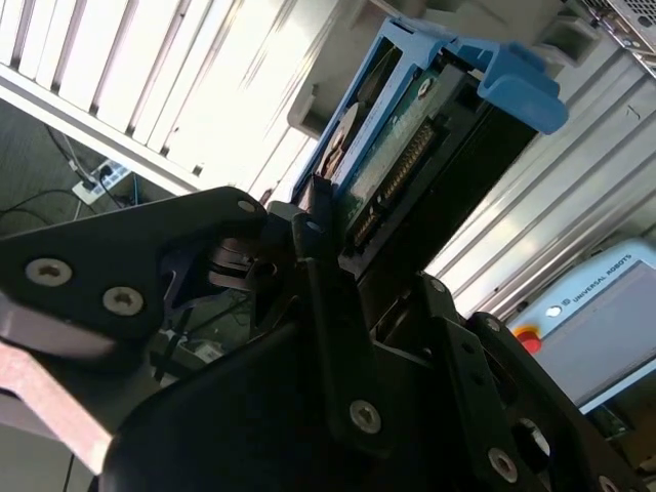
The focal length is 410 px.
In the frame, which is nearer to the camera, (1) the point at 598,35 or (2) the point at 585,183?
(1) the point at 598,35

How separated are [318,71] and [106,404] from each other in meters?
0.382

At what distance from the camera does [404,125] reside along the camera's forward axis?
0.124 m

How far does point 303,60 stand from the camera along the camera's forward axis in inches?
15.50

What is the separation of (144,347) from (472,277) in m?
0.511

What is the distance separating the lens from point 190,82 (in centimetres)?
40.7

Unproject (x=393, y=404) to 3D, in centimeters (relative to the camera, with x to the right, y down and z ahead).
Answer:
(1.3, 3.1, 7.9)

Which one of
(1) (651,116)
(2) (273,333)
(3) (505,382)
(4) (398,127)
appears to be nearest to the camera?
(2) (273,333)

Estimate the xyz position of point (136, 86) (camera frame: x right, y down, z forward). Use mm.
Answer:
(-192, -160, 410)

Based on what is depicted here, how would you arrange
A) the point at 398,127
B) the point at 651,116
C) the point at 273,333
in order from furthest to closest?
1. the point at 651,116
2. the point at 398,127
3. the point at 273,333

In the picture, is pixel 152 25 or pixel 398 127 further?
pixel 152 25

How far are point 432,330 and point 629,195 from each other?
1.594 ft

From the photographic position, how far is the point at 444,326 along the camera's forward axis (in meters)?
0.100

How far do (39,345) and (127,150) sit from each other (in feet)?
1.439

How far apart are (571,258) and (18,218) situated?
5.614 feet

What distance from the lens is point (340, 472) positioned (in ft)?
0.200

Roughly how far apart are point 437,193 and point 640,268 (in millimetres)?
492

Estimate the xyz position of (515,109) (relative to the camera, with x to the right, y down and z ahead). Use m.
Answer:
(0.044, -0.031, 0.094)

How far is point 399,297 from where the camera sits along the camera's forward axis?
0.416 feet

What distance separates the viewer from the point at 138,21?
37.8 centimetres

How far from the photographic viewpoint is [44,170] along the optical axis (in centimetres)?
136.5

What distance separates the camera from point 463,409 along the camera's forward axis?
0.251ft
